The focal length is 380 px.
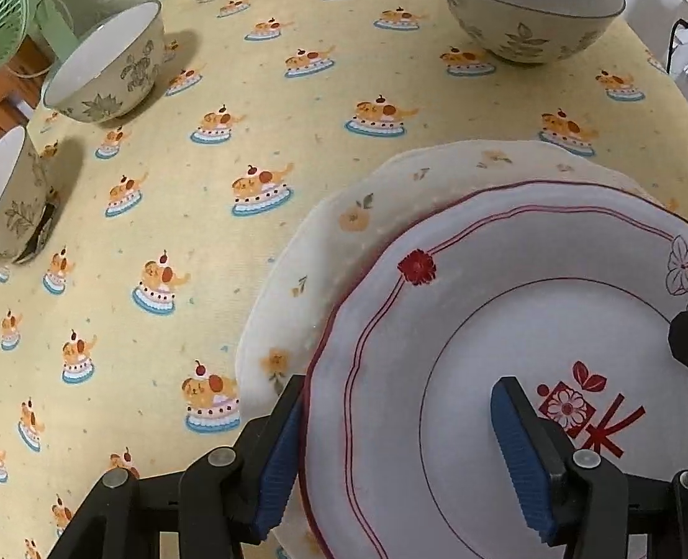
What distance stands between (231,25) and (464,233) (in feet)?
1.061

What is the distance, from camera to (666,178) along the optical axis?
6.42 inches

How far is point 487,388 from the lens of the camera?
11.8cm

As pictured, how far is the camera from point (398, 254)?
0.119m

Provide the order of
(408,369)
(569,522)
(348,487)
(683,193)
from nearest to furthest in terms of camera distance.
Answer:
(569,522), (348,487), (408,369), (683,193)

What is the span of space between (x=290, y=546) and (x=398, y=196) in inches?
5.30

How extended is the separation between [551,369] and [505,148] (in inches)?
3.63

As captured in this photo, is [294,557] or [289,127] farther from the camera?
[289,127]

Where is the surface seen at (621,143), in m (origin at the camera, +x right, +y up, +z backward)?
(0.166, 0.085, -0.177)

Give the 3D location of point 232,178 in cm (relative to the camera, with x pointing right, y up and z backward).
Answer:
(-6.8, 6.0, -21.8)

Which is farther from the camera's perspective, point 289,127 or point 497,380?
point 289,127

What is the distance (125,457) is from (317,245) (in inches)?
6.41

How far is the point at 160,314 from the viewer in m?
0.196

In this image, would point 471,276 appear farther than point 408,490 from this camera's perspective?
Yes

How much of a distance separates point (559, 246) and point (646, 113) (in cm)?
17.3

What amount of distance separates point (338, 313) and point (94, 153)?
296mm

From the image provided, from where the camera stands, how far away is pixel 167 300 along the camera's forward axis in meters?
0.198

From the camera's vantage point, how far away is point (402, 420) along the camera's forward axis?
11.1 centimetres

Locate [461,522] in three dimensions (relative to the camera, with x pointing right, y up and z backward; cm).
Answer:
(3.5, -7.8, -10.0)

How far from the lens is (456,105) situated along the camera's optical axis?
0.206 meters

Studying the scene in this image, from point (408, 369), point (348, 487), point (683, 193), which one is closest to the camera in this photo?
point (348, 487)

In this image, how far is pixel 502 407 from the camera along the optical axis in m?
0.101

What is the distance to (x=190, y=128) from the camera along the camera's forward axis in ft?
0.807
